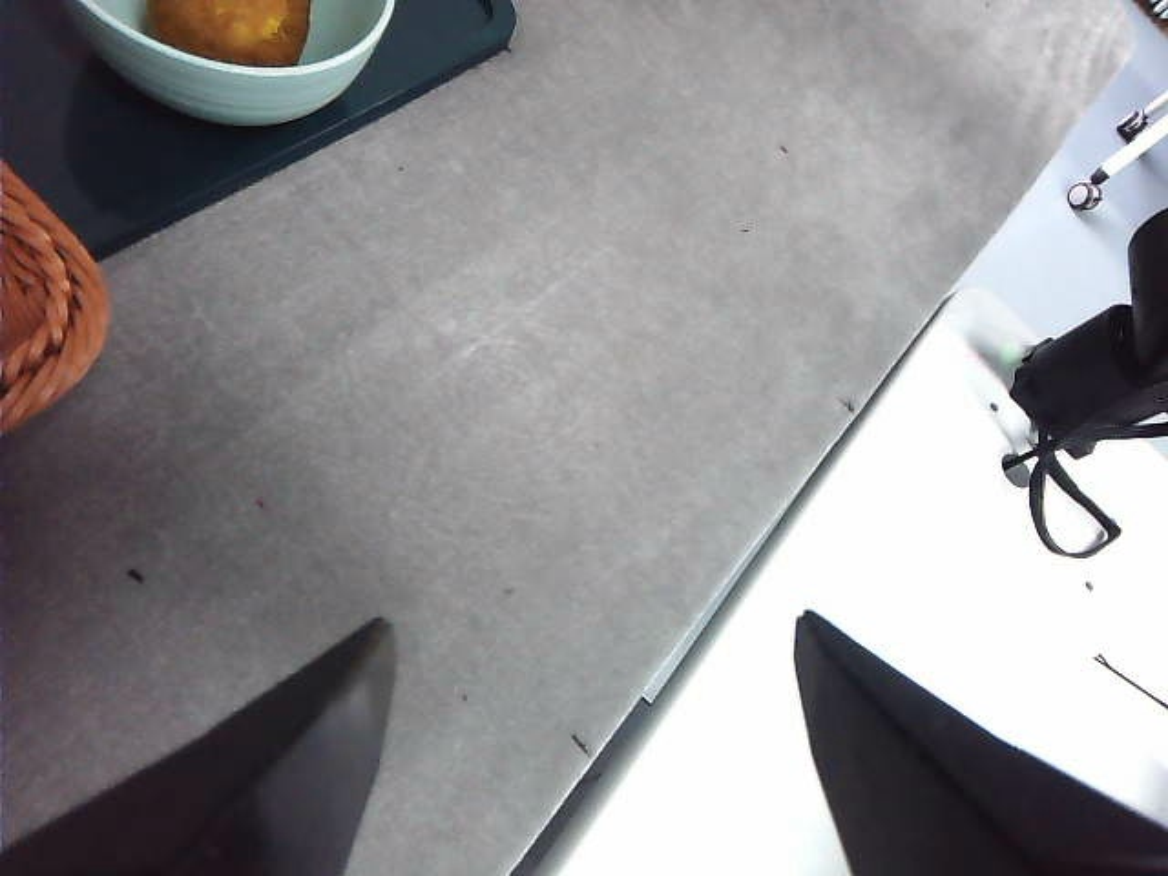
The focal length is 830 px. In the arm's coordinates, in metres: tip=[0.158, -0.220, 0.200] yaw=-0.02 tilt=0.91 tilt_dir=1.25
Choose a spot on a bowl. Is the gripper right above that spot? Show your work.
Bowl: at (276, 93)
Spot straight below the gripper: (401, 776)
Offset right in the picture ≈ -0.078 m
Offset up in the picture ≈ 0.215 m
Picture right, in the arm's axes = (cos(yaw), sin(yaw)) = (cos(-0.02), sin(-0.02)) = (1.000, -0.020)
Picture up, in the arm's axes = (-sin(yaw), cos(yaw)) = (0.020, 1.000)
Move = offset right * picture right + offset up * picture up = -0.078 * (1.000, -0.020) + 0.215 * (0.020, 1.000) = (-0.074, 0.217) m
New position = tip + move = (0.158, -0.220) + (-0.074, 0.217) = (0.084, -0.003) m
Distance to move = sqrt((-0.074)^2 + 0.217^2) = 0.229 m
Lined up (within 0.02 m)? 0.229 >= 0.02, so no
